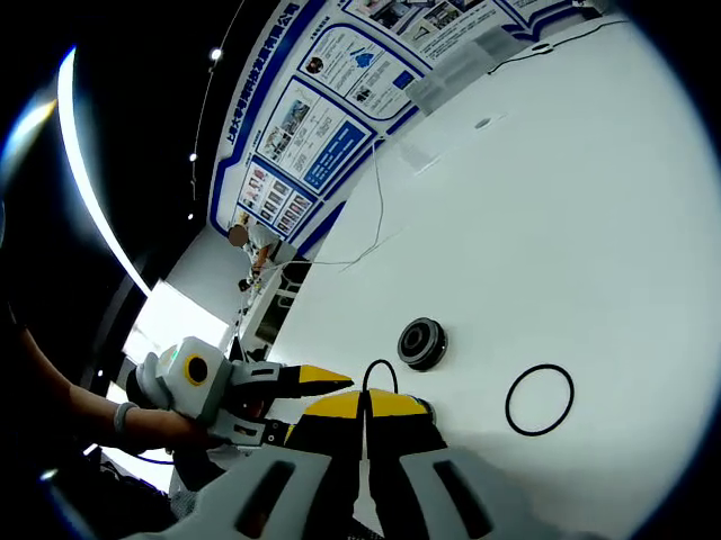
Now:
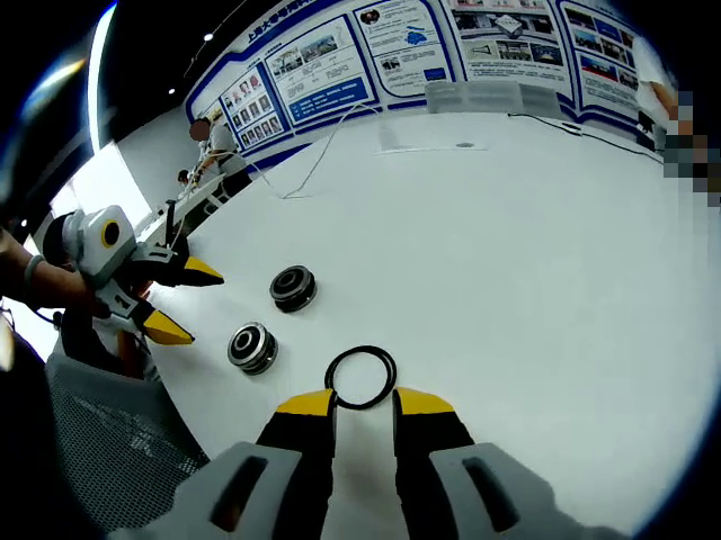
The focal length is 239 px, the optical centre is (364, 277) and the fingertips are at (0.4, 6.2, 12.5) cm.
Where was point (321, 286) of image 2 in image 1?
[449, 329]
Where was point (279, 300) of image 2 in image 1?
[415, 362]
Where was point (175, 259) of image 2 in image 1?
[284, 372]
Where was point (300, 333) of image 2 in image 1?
[453, 386]
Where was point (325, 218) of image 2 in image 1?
[410, 260]
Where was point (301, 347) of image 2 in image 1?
[462, 399]
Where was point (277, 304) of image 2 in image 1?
[413, 366]
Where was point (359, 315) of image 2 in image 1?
[505, 340]
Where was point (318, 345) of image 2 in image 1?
[482, 391]
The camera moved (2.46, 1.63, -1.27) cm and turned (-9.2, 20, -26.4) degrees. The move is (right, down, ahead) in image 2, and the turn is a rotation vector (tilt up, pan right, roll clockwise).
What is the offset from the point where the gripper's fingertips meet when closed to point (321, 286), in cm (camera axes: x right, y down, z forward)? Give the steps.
Same point in image 1: (449, 329)
Lens distortion: too large to triangulate
Depth ≈ 21.9 cm
Right of the camera ≈ -4.1 cm
Down from the camera ≈ 0.8 cm
Offset = (right, down, depth) - fingertips = (-4.1, 0.8, 21.9) - (0.4, 6.2, 12.5) = (-4.5, -5.4, 9.4) cm
Between the fingers? no
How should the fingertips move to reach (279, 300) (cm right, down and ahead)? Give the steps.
Same point in image 1: (415, 362)
Lens distortion: too large to triangulate
Depth ≈ 19.6 cm
Right of the camera ≈ -7.3 cm
Down from the camera ≈ 2.0 cm
Offset = (right, down, depth) - fingertips = (-7.3, 2.0, 19.6) - (0.4, 6.2, 12.5) = (-7.7, -4.2, 7.1) cm
Between the fingers? no
